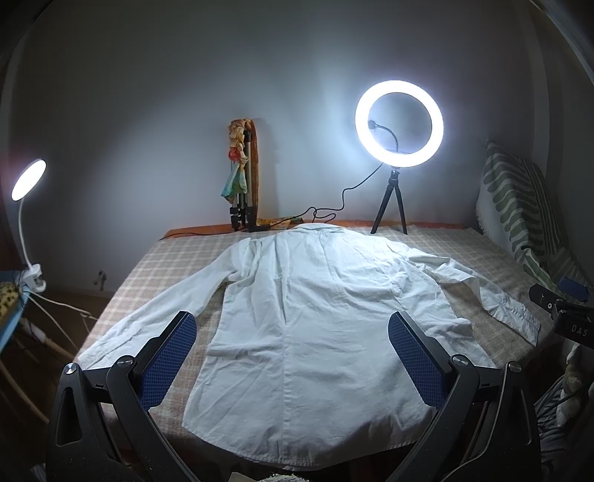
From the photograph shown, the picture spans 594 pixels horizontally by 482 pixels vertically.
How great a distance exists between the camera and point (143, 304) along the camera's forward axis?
38.5cm

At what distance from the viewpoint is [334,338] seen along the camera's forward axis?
1.067ft

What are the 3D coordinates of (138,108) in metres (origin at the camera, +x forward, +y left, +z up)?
(0.528, 0.520, 0.459)

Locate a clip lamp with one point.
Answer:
(28, 180)

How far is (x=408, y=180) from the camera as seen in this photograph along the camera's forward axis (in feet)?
2.391

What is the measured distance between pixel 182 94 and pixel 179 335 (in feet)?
2.433

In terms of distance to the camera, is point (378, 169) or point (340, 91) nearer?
point (340, 91)

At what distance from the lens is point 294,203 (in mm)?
742

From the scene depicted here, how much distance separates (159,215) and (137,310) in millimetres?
459

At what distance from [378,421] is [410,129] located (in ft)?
2.441

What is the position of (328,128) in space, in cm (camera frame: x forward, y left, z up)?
(63.1, -10.8, 35.6)

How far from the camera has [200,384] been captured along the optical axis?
24.7 centimetres

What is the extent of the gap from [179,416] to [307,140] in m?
0.722

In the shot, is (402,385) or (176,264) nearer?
(402,385)

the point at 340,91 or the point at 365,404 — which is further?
the point at 340,91

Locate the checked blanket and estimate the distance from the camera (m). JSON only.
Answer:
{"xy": [178, 260], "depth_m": 0.539}

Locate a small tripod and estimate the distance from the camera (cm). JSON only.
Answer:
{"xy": [394, 180], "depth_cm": 63.2}

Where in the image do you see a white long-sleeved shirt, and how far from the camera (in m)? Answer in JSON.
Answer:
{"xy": [316, 334], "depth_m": 0.334}

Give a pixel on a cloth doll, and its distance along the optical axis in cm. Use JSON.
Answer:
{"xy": [241, 174], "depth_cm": 61.1}

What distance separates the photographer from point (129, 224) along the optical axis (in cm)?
71.0

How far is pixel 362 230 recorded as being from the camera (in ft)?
2.302

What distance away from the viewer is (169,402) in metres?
0.214
